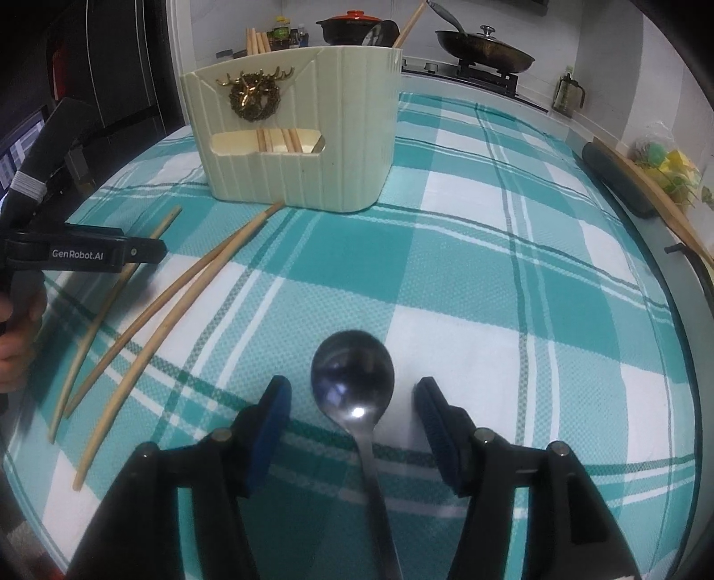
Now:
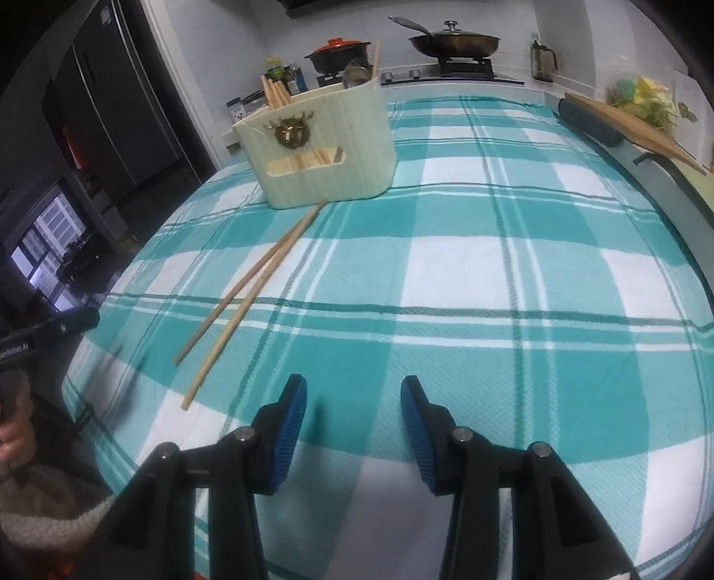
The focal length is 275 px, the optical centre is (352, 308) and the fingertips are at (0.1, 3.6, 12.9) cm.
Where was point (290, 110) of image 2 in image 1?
[259, 62]
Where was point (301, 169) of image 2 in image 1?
[259, 152]
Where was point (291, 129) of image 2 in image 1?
[252, 91]
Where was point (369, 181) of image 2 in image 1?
[349, 188]
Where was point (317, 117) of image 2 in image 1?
[297, 78]
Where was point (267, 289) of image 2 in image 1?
[169, 347]
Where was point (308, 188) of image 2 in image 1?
[261, 181]
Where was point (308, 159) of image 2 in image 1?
[274, 139]
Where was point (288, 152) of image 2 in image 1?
[243, 124]
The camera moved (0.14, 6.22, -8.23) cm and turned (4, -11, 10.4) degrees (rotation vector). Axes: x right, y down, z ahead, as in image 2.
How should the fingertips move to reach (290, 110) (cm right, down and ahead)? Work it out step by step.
In image 1: (259, 62)
Lens distortion: too large to triangulate
Depth by eye ≈ 21.1 cm
Right of the camera ≈ -6.0 cm
Down from the camera ≈ -19.3 cm
Offset = (right, down, depth) − fingertips = (-6.0, -19.3, 21.1) − (0.1, 3.6, 12.9) = (-6.1, -22.9, 8.2) cm
Between the fingers? no
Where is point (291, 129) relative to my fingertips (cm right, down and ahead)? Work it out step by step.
In image 1: (252, 91)
Lens distortion: large, but it has little effect on this depth
Without the rotation = (252, 91) rotated by (-4, 11, -10.4) degrees = (280, 146)
Parallax in y = 146 − 129 = 17 px
Pixels from centre = 146 − 308 = -162 px
Depth = (focal length × move down − pixels from centre × move ahead) / parallax = (275 × 6.22 − (-162) × (-8.23)) / 17 = (1710.5 − 1333.26) / 17 = 377.24 / 17 = 22.2 cm
Right of the camera ≈ -5.9 cm
Down from the camera ≈ -17.4 cm
Offset = (right, down, depth) − fingertips = (-5.9, -17.4, 22.2) − (0.1, 3.6, 12.9) = (-6.0, -21.0, 9.3) cm
Between the fingers? no
